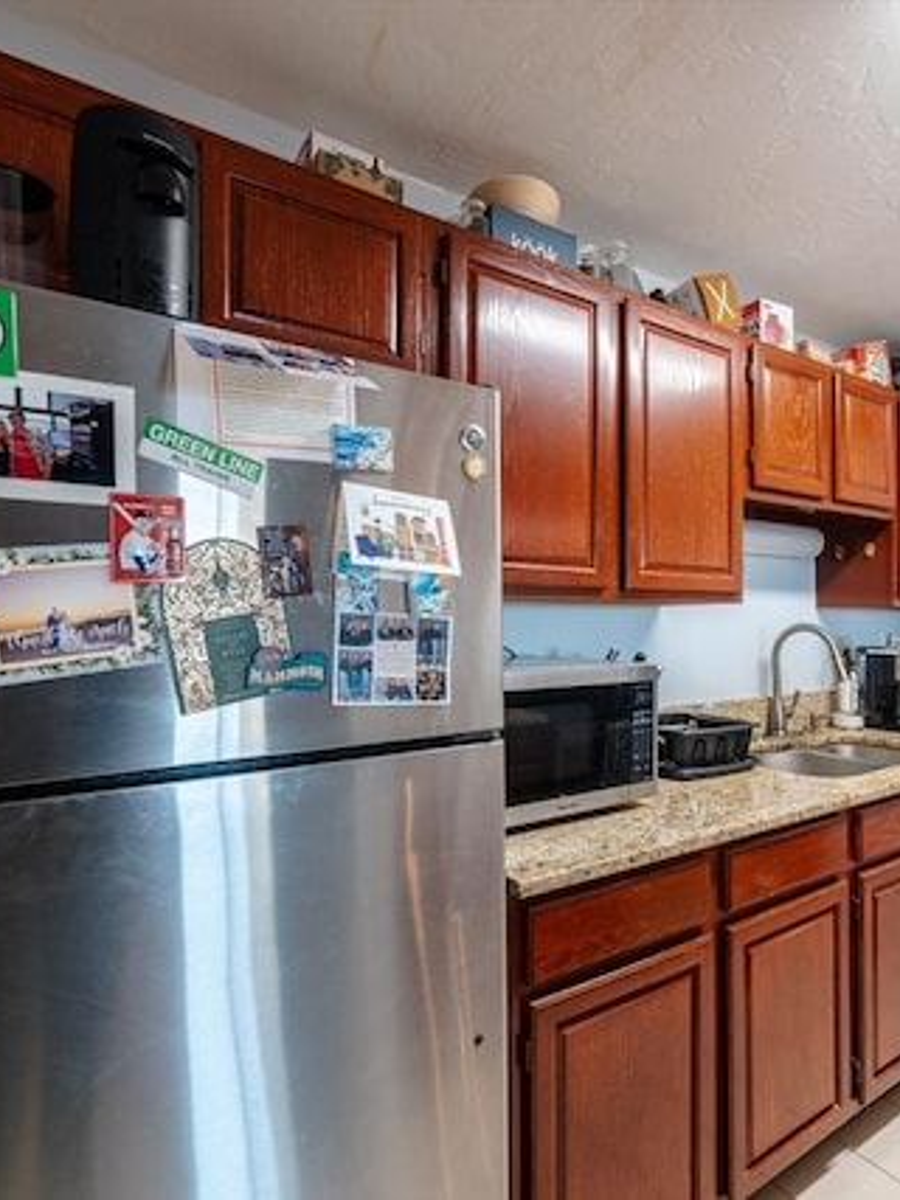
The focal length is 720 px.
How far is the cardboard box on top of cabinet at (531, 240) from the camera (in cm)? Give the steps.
Opposite edges: (483, 217), (579, 253)
Actual size ≈ 23.1 cm
Apparent size = √((579 - 483)² + (253 - 217)²) = 103 px
Distance = focal length · actual size / apparent size = 720 · 23.1 / 103 = 161.5 cm
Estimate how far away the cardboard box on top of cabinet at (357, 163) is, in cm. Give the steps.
Opposite edges: (300, 146), (404, 187)
Actual size ≈ 22.1 cm
Apparent size = √((404 - 300)² + (187 - 146)²) = 112 px
Distance = focal length · actual size / apparent size = 720 · 22.1 / 112 = 142.1 cm
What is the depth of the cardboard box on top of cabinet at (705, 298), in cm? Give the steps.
Opposite edges: (668, 292), (741, 326)
Actual size ≈ 22.9 cm
Apparent size = √((741 - 668)² + (326 - 292)²) = 81 px
Distance = focal length · actual size / apparent size = 720 · 22.9 / 81 = 203.6 cm
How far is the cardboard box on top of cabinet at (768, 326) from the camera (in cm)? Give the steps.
Opposite edges: (741, 322), (794, 322)
Actual size ≈ 15.8 cm
Apparent size = 794 - 741 = 53 px
Distance = focal length · actual size / apparent size = 720 · 15.8 / 53 = 214.6 cm
